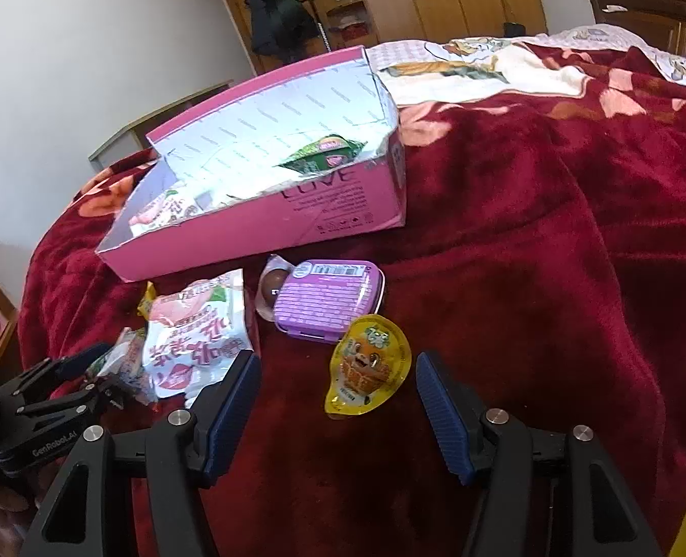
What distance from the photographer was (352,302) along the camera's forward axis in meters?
0.15

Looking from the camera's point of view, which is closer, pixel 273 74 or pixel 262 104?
pixel 273 74

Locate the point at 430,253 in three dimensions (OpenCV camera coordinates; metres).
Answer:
(0.051, -0.014, 0.178)

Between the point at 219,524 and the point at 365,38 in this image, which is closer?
the point at 219,524

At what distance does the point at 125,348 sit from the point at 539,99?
480 millimetres

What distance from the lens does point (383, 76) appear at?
0.60 metres

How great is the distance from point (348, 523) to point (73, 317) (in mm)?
360

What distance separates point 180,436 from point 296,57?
141.31 inches

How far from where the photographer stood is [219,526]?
0.330 feet

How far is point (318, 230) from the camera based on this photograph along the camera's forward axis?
195 mm

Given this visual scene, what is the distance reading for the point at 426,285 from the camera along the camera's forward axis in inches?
6.18

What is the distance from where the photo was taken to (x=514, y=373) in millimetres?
102

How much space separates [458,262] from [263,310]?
0.399 ft

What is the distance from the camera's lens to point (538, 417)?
0.289ft

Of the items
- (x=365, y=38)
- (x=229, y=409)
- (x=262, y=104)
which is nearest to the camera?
(x=229, y=409)

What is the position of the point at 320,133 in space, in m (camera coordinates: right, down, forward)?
(-0.024, -0.154, 0.307)

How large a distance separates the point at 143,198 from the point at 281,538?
0.35m

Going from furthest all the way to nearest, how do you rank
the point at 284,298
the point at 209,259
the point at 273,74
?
the point at 273,74
the point at 209,259
the point at 284,298

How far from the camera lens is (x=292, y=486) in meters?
0.11

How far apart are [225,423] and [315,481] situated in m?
0.06

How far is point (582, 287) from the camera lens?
105mm

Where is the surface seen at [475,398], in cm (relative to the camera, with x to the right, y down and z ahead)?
(3.9, 3.6, 8.2)

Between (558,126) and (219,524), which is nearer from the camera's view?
(219,524)
